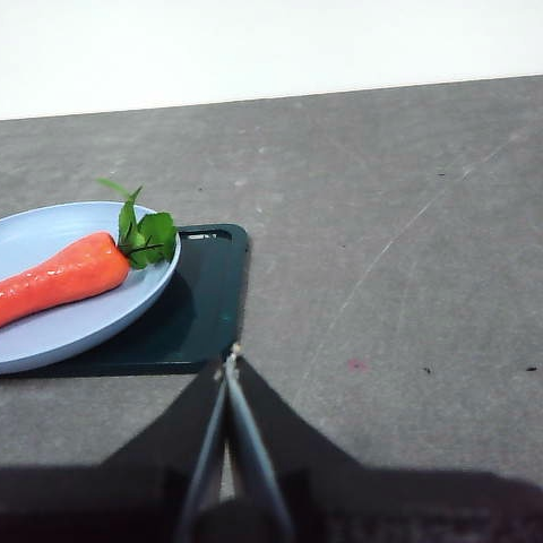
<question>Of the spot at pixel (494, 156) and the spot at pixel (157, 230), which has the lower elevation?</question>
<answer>the spot at pixel (494, 156)</answer>
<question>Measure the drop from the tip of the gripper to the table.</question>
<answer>119 mm</answer>
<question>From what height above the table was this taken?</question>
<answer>213 mm</answer>
